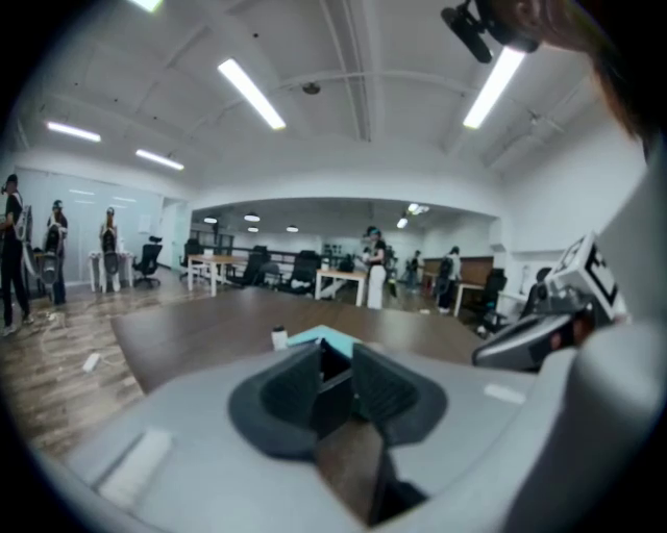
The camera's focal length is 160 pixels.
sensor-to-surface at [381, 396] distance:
0.06 m
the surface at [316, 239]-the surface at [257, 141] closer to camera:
The surface at [257, 141]
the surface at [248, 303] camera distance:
0.67 m
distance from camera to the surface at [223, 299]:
0.67 m
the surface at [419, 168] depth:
2.36 m
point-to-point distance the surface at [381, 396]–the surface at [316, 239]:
5.29 m
